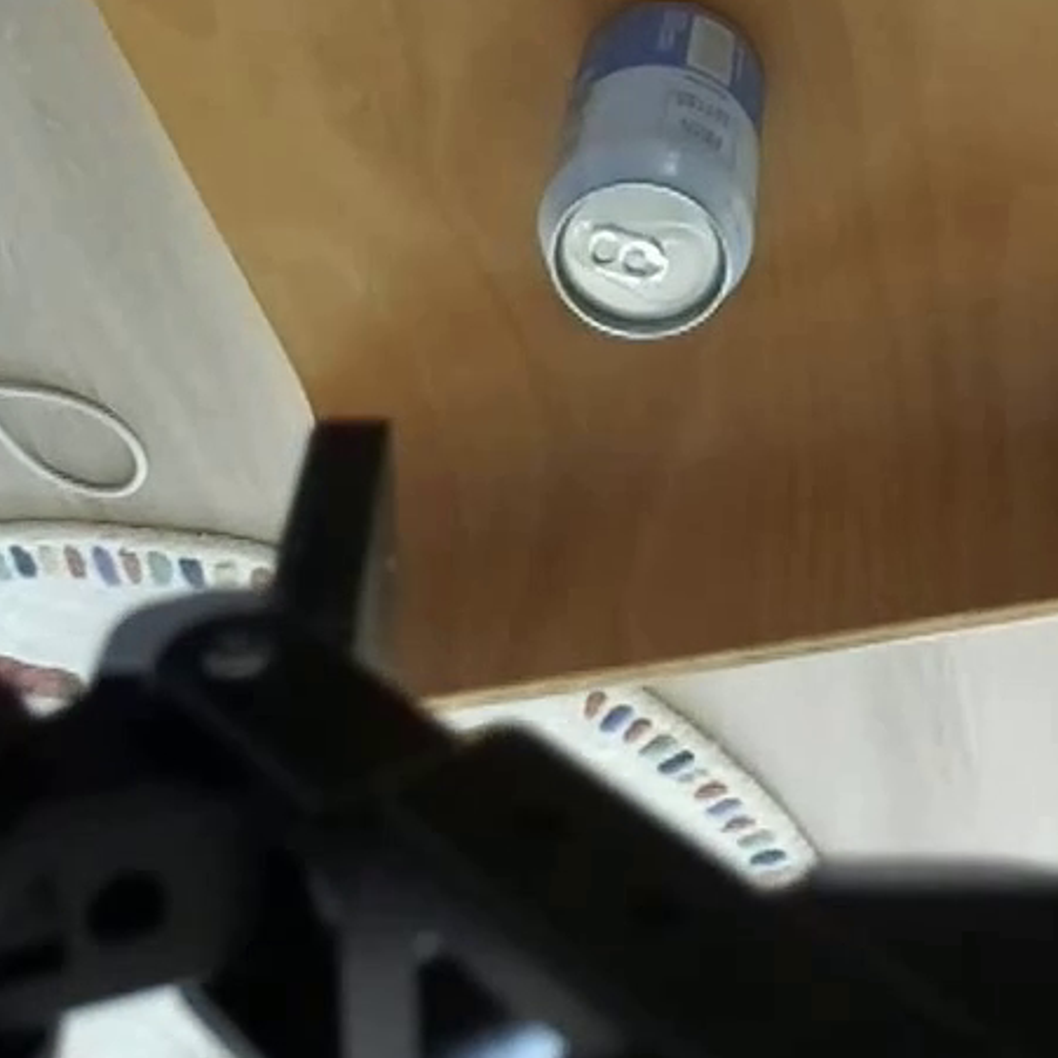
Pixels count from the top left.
I'm curious how wide the can at column 658, row 151 is. Report lengths in centimetres. -> about 6.6 centimeters
I want to know how far the can at column 658, row 151 is from the camera. Report lengths in centimetres. -> about 53.8 centimeters
Estimate how far from the lens the chair at column 932, row 381 is. Report lengths in centimetres. -> about 67.6 centimeters
